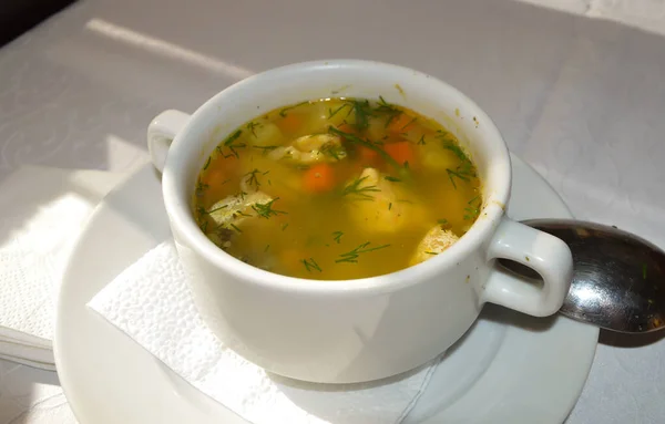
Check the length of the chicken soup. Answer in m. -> 0.098
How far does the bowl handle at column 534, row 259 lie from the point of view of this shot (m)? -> 0.292
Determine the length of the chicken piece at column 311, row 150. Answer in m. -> 0.027
